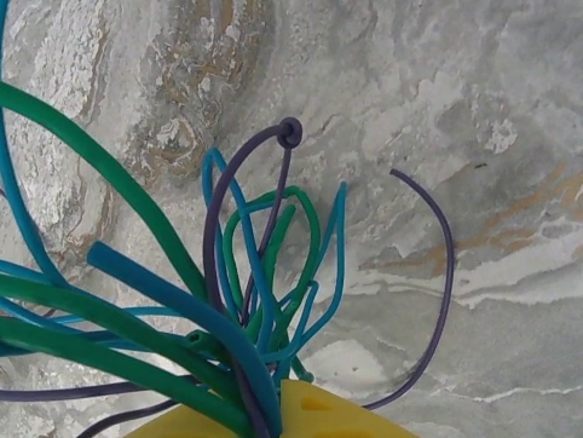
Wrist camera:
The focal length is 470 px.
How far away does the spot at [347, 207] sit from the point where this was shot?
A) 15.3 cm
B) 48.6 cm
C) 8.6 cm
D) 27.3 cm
A)

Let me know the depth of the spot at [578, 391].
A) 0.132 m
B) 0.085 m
A)

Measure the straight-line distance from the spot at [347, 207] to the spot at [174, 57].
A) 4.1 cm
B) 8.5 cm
B)

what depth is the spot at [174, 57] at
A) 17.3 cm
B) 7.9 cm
A)

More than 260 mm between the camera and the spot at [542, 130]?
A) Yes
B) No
B)

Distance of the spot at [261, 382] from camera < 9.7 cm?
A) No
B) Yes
B)

